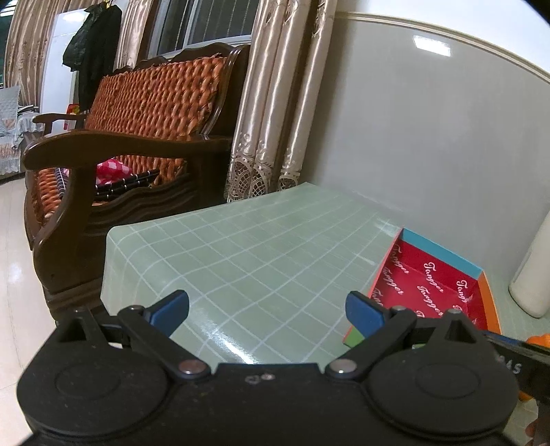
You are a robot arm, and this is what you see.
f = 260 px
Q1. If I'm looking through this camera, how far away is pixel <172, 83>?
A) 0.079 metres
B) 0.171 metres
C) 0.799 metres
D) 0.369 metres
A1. C

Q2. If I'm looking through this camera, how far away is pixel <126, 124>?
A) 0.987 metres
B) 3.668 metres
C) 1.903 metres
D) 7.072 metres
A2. A

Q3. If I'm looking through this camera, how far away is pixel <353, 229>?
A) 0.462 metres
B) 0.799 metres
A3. A

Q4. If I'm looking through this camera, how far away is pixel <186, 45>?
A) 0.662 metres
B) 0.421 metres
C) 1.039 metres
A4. C

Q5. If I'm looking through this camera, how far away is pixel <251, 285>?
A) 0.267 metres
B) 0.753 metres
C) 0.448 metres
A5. A

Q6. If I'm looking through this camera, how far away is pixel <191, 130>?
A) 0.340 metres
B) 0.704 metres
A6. B

